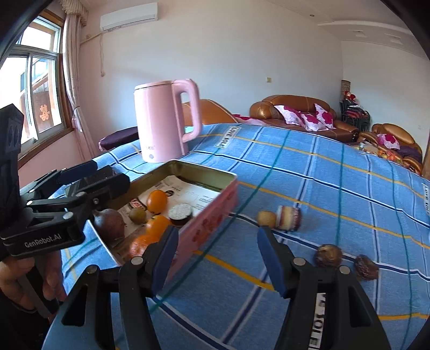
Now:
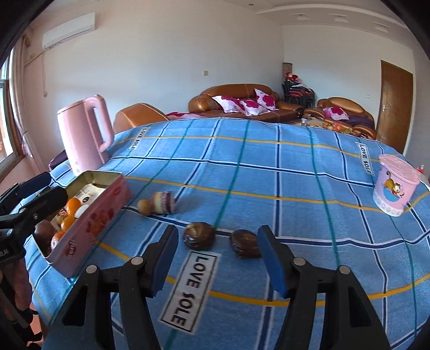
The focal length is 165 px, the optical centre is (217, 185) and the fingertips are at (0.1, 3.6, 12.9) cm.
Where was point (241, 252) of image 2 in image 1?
[366, 275]
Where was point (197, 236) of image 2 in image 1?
[333, 258]
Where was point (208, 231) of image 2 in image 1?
[340, 254]
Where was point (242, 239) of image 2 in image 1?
[369, 264]
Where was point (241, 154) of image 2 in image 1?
[341, 178]
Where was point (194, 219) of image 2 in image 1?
[317, 240]
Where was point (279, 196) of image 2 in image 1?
[375, 226]
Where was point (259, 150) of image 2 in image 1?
[354, 177]
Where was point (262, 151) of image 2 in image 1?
[357, 178]
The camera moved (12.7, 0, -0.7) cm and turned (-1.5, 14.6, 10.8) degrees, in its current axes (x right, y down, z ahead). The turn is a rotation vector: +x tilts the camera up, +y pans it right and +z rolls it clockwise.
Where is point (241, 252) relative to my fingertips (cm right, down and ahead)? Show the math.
In image 1: (366, 275)
Lens distortion: too large to triangulate
Depth: about 15.6 cm
Right of the camera: about 2.4 cm
Down from the camera: about 6.7 cm
Offset = (right, down, depth) - fingertips = (2.4, 6.7, 15.6) - (0.1, 3.6, 12.9) = (2.3, 3.1, 2.7) cm
Between the fingers? no
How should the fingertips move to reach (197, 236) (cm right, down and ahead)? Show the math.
In image 1: (333, 258)
Lens distortion: too large to triangulate
Depth: about 17.5 cm
Right of the camera: about -2.2 cm
Down from the camera: about 5.6 cm
Offset = (right, down, depth) - fingertips = (-2.2, 5.6, 17.5) - (0.1, 3.6, 12.9) = (-2.3, 2.0, 4.6) cm
Between the fingers? no
